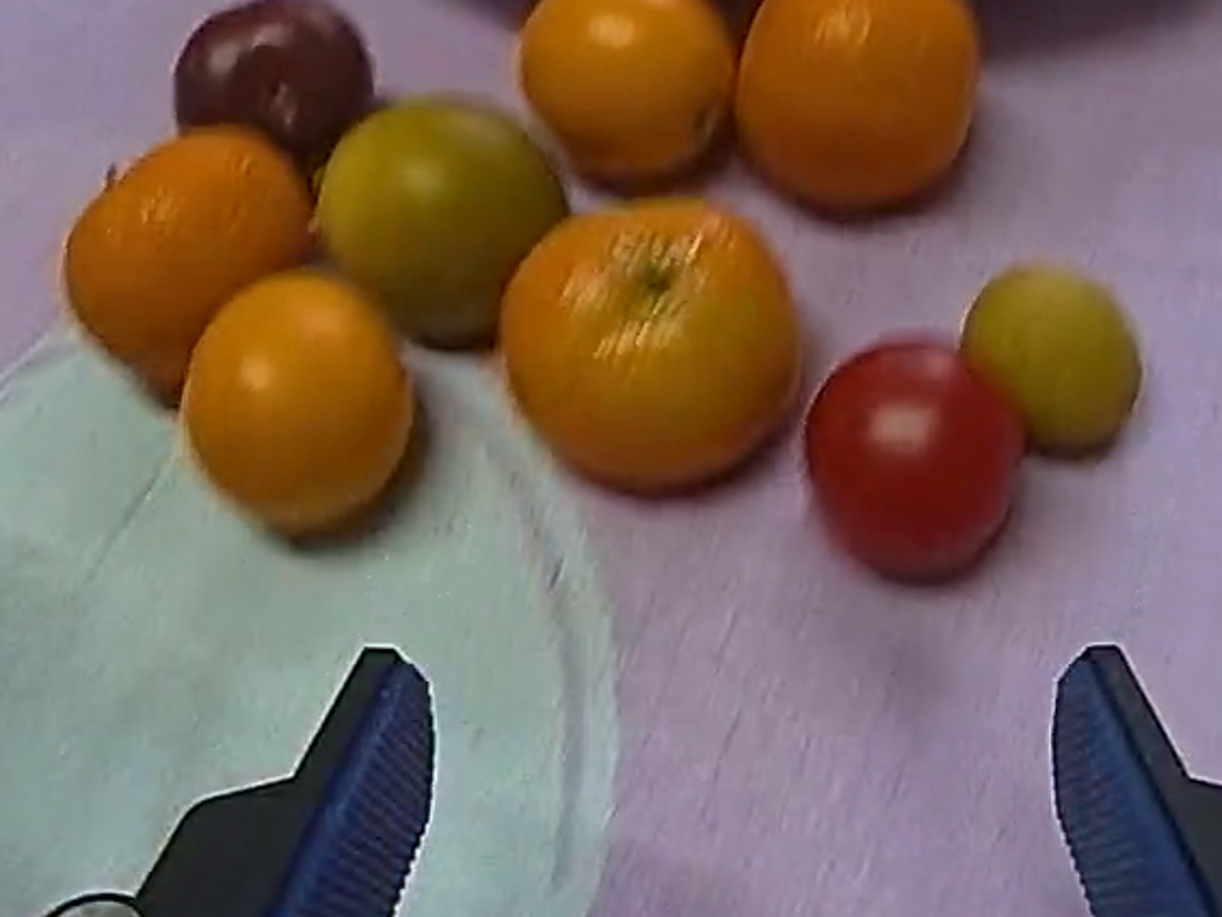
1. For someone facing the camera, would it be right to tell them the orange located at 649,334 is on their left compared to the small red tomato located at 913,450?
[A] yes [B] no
[B] no
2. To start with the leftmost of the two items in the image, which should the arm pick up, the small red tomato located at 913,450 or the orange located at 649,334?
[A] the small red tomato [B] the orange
[B] the orange
